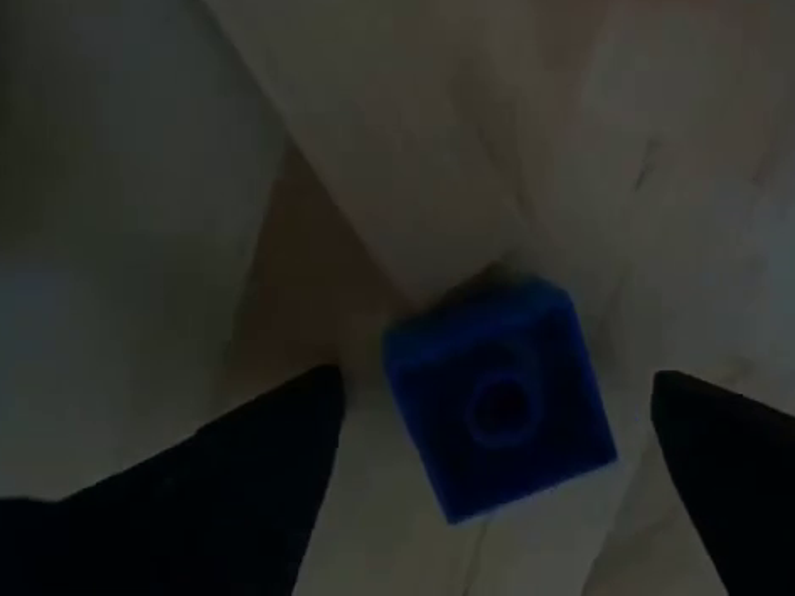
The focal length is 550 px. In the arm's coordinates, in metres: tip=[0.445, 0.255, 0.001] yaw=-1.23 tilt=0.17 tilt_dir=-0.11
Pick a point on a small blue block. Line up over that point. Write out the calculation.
Small blue block: at (489, 369)
Spot straight below the gripper: (503, 387)
Error right in the picture ≈ -0.004 m
Error up in the picture ≈ 0.009 m
Picture right, in the arm's axes = (cos(yaw), sin(yaw)) = (cos(-1.23), sin(-1.23)) = (0.334, -0.942)
Picture up, in the arm's axes = (-sin(yaw), cos(yaw)) = (0.942, 0.334)
Move = error right × picture right + error up × picture up = -0.004 × (0.334, -0.942) + 0.009 × (0.942, 0.334) = (0.007, 0.007) m
Target = tip + move = (0.445, 0.255) + (0.007, 0.007) = (0.452, 0.262) m
Length of the move = √(0.007² + 0.007²) = 0.010 m
Lined up already (within 0.02 m)? 0.010 < 0.02, so yes
